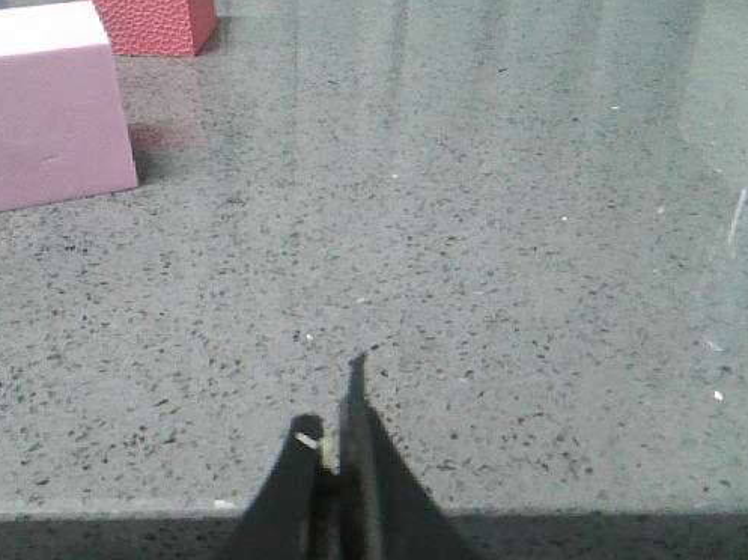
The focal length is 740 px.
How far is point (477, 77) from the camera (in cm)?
40.0
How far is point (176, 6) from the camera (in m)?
0.419
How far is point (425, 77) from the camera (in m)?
0.403
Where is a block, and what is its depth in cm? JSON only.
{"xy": [21, 76], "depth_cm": 26.4}
